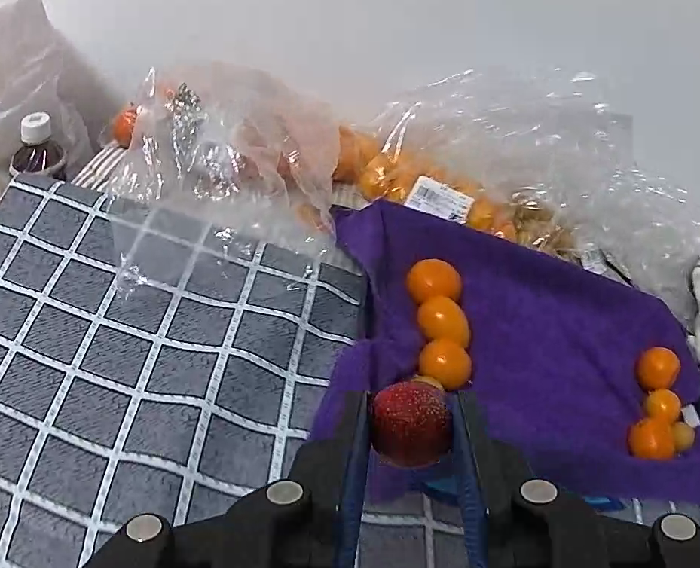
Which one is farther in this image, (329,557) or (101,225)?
(101,225)

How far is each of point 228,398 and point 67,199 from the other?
7.78 inches

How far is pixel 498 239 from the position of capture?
0.39 m

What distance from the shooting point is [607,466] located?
0.794 ft

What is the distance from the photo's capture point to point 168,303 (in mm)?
280

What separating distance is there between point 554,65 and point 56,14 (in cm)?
59.4

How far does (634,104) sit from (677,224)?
0.524 ft

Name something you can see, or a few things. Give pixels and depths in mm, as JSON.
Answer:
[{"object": "purple towel", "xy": [537, 337], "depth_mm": 359}, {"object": "small red bumpy fruit", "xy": [411, 423], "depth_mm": 106}, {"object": "dark capped bottle", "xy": [38, 148], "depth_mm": 335}]

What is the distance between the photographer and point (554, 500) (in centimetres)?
7.1

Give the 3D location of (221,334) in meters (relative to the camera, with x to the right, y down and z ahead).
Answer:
(-0.079, 0.030, 0.274)

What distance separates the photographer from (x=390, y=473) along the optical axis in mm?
227

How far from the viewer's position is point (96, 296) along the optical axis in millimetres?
264

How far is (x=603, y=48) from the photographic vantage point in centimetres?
40.8

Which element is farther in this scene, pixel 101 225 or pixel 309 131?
pixel 309 131

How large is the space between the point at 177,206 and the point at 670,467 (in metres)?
0.40

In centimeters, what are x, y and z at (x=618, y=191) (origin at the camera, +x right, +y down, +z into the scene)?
(30.1, -10.7, 45.5)

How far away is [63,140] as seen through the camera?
392 mm

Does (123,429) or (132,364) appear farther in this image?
(132,364)
